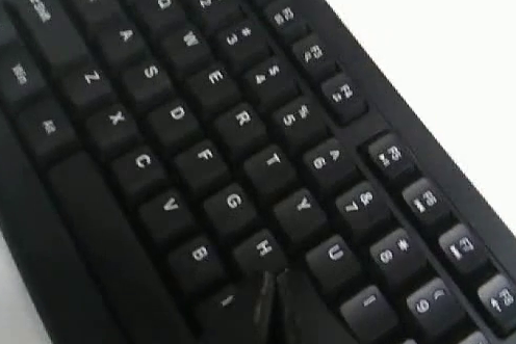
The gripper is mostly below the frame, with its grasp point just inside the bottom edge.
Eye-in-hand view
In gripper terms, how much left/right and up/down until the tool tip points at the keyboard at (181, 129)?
left: 0.031 metres; up: 0.031 metres

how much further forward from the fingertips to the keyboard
around 0.075 metres

